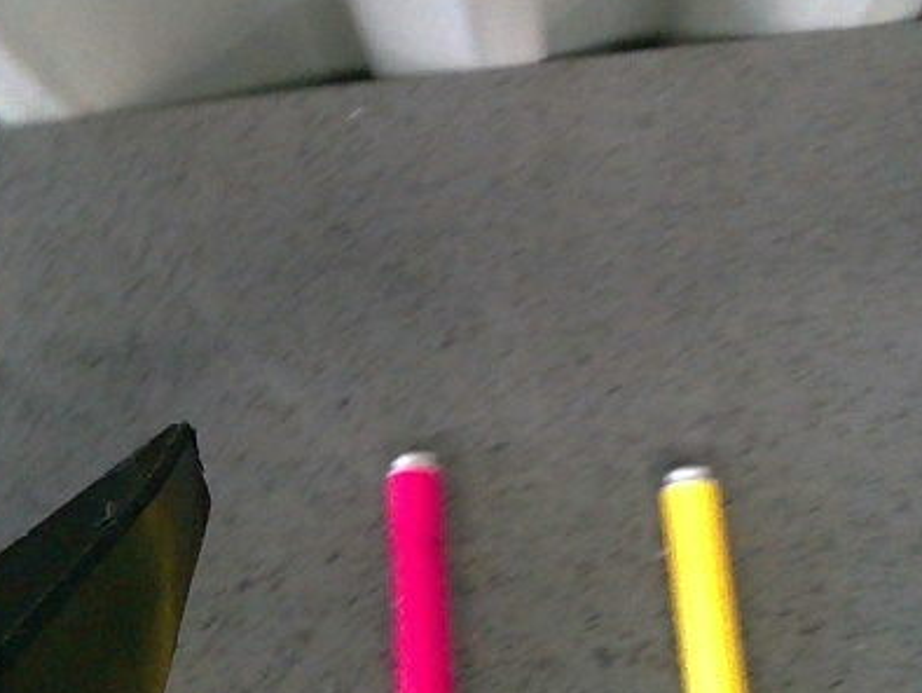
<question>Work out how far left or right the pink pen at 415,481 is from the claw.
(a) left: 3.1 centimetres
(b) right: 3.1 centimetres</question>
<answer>(a)</answer>
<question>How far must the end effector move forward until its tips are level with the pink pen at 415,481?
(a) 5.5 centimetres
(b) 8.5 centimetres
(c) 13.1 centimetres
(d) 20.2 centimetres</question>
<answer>(c)</answer>
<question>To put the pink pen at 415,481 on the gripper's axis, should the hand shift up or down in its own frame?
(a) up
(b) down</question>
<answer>(b)</answer>
